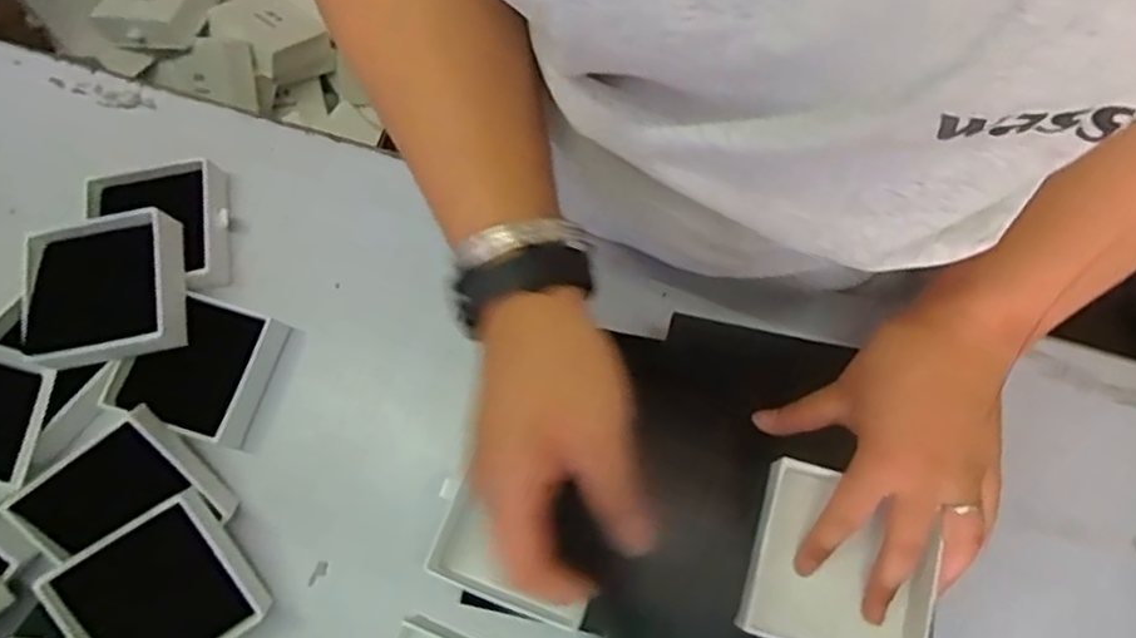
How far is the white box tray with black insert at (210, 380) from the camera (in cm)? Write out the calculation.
Edges: (118, 368), (253, 420)
Actual size ~ 9.6 cm
Apparent size = sqrt((253 - 118)**2 + (420 - 368)**2) = 145 px
Focal length ~ 770 px
Depth = focal length * actual size / apparent size = 770 * 9.6 / 145 = 51.0 cm
